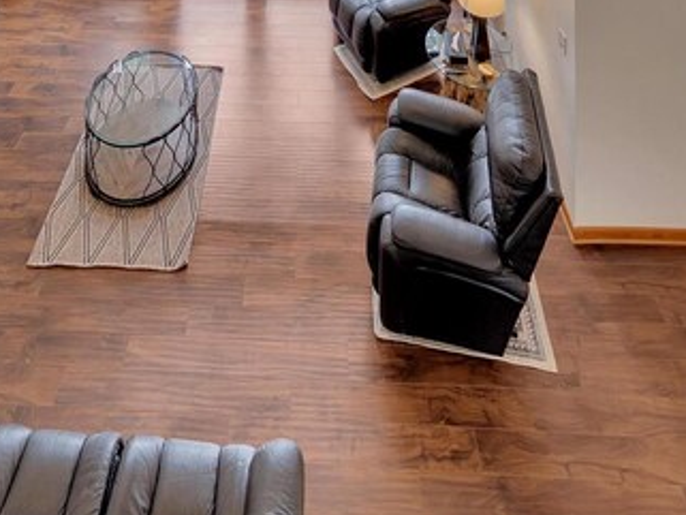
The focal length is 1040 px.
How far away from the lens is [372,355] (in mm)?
5010

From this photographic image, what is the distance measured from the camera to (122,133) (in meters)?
6.52

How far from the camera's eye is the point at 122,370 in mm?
4849

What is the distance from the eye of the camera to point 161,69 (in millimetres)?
7923

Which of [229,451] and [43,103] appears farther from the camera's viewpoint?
[43,103]

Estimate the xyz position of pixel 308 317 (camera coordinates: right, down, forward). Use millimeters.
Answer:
(-176, 304, 5303)

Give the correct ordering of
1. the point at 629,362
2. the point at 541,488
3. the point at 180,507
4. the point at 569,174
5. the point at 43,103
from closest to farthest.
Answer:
the point at 180,507, the point at 541,488, the point at 629,362, the point at 569,174, the point at 43,103

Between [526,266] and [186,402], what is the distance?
1.66 meters

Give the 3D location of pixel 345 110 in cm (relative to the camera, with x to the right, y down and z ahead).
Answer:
(1, -109, 773)

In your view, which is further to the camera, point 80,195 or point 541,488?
point 80,195

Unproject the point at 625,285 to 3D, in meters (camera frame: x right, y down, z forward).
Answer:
(1.51, 0.15, 5.67)

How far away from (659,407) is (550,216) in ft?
3.23

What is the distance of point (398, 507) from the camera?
161 inches

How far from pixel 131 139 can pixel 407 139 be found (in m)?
1.76

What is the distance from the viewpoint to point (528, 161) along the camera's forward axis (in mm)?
4578

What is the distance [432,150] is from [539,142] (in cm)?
129

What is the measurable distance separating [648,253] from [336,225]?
5.86 ft

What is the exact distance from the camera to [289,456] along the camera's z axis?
3.25 m

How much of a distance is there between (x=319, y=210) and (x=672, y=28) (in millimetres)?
2246

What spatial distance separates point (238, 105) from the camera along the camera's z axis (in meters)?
7.74

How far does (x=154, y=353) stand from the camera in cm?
499

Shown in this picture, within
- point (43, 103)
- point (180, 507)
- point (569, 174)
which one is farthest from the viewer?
point (43, 103)

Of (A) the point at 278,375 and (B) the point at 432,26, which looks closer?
(A) the point at 278,375
